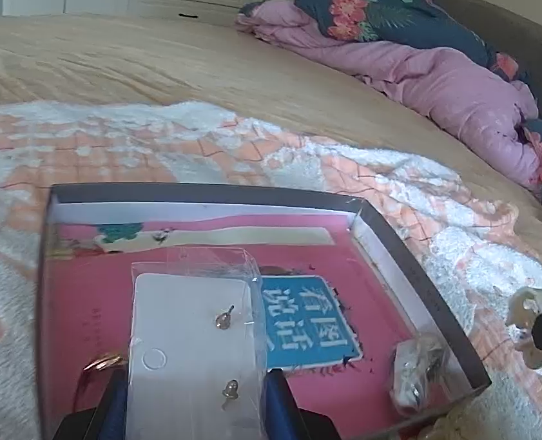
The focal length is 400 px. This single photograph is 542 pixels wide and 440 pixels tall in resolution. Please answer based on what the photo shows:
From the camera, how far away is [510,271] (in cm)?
47.8

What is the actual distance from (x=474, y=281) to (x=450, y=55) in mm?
941

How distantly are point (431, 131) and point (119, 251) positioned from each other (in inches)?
39.21

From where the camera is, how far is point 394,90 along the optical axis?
1244 mm

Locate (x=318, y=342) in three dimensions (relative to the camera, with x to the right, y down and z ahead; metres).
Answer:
(0.036, 0.087, 0.277)

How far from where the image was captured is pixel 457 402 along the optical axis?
23.3 centimetres

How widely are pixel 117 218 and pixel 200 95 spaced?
414mm

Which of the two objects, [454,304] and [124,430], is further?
[454,304]

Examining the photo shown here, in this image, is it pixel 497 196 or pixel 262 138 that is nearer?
pixel 262 138

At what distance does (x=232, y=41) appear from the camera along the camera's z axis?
51.65 inches

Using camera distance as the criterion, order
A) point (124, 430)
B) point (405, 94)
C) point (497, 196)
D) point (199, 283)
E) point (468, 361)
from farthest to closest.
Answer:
point (405, 94), point (497, 196), point (468, 361), point (199, 283), point (124, 430)

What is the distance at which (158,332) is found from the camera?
11.1cm

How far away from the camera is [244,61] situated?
1.037m

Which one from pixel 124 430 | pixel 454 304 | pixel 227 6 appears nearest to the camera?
pixel 124 430

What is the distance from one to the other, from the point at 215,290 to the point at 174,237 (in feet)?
0.668

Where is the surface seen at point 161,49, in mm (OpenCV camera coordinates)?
(-259, -451, 935)

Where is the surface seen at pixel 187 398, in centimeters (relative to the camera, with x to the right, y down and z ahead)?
(-2.2, 4.9, 10.0)

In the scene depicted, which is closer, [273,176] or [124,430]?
[124,430]

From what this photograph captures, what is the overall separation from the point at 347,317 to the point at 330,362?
0.051 meters

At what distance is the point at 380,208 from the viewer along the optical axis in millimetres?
472

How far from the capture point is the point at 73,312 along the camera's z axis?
0.746 ft

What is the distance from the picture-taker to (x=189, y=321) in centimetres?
11.5

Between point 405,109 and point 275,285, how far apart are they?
1.062m
